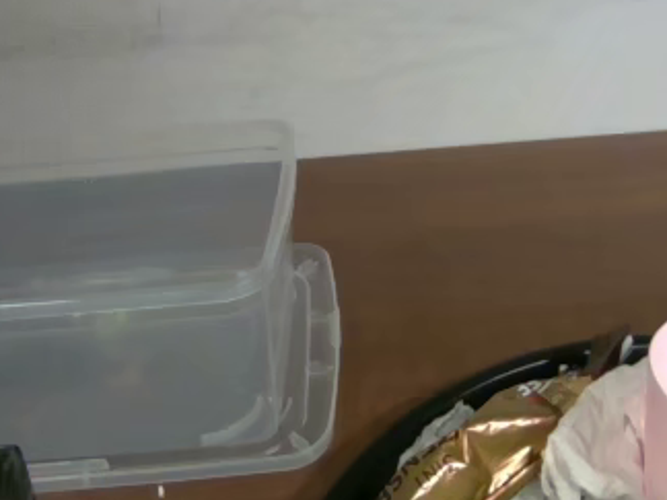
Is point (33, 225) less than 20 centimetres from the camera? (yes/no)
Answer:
No
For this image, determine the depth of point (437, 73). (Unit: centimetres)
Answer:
Point (437, 73) sits about 60 centimetres away.
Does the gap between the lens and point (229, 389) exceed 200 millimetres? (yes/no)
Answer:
Yes
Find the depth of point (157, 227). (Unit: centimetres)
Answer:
Estimated at 46 centimetres.
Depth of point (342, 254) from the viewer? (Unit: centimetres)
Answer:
Somewhere near 48 centimetres.
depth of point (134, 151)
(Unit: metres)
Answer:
Depth: 0.63 metres.
